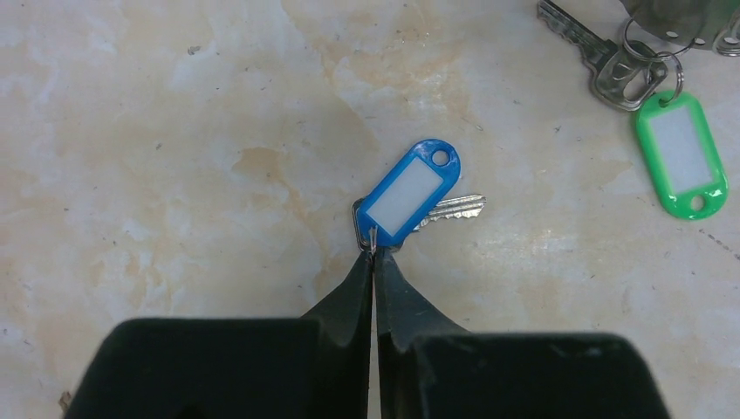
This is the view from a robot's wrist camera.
**Question:** Answer true or false: the blue-tagged key at (x=420, y=181) is to the left of the silver key at (x=615, y=67).
**Answer:** true

**Question:** Which side edge of the image is the silver key at (x=615, y=67) close to, right or left?
**Answer:** right

**Question:** With y measured upward from the image's bottom edge, which of the silver key at (x=615, y=67) or the green-tagged key at (x=681, y=157) comes first when sorting by y ascending?
**Answer:** the green-tagged key

**Question:** If the photo were rotated 180 degrees, would the blue-tagged key at (x=420, y=181) be to the right or left of the green-tagged key at (x=681, y=157)?
**Answer:** right

**Question:** If the green-tagged key at (x=681, y=157) were slid straight up to the top edge of the photo, would it still be in the right half?
**Answer:** yes

